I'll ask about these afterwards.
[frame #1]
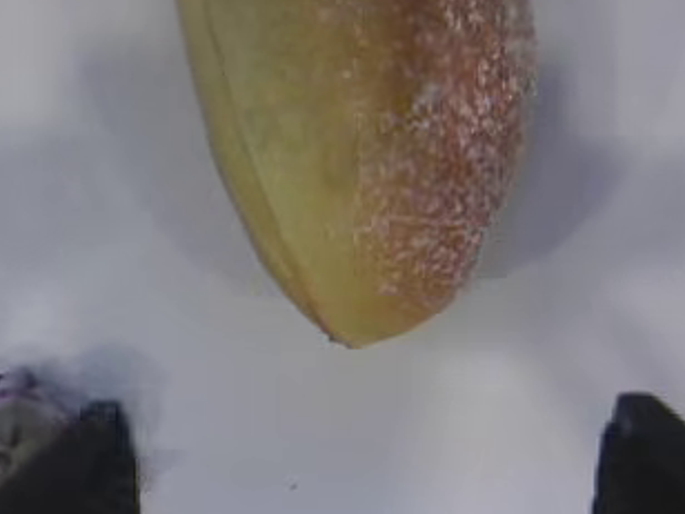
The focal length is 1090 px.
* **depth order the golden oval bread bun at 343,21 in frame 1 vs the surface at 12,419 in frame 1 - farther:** surface at 12,419 in frame 1
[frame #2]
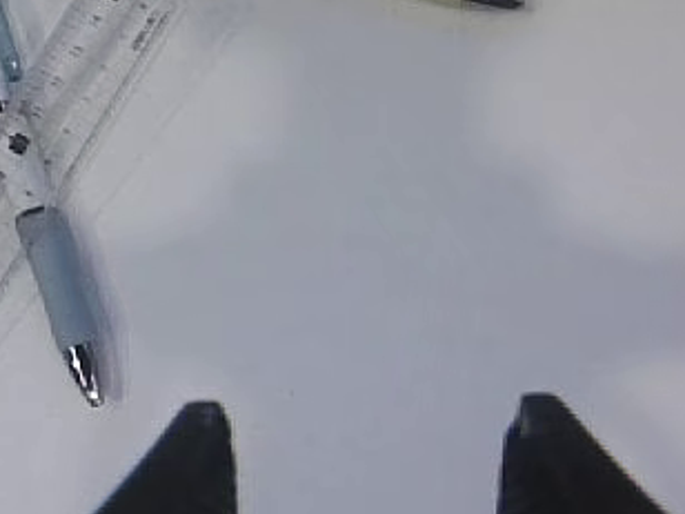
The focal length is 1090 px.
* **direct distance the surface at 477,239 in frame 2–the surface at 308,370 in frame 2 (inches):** 2.2
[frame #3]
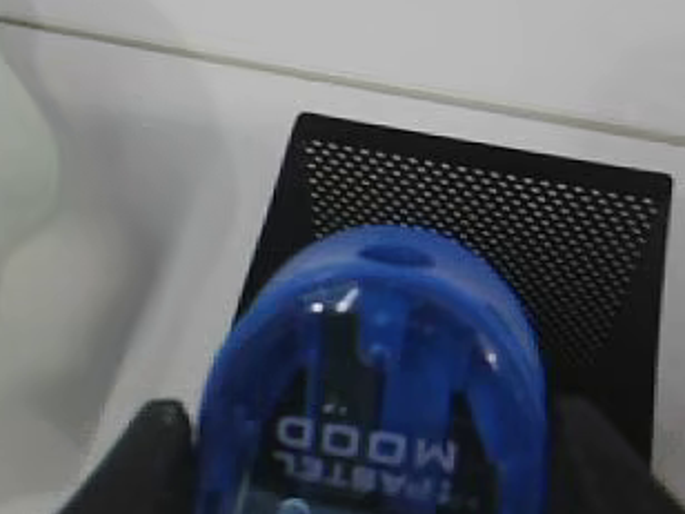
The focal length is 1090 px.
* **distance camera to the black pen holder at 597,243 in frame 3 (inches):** 8.5
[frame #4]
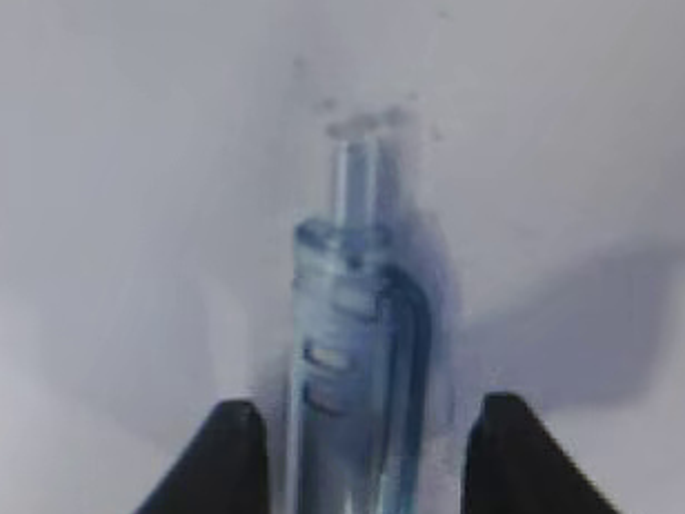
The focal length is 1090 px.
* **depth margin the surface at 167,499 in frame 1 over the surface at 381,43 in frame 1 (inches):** 2.6
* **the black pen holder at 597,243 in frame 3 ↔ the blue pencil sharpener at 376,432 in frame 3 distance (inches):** 4.6
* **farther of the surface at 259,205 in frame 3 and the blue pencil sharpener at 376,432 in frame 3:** surface at 259,205 in frame 3
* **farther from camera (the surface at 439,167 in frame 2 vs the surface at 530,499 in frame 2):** surface at 439,167 in frame 2
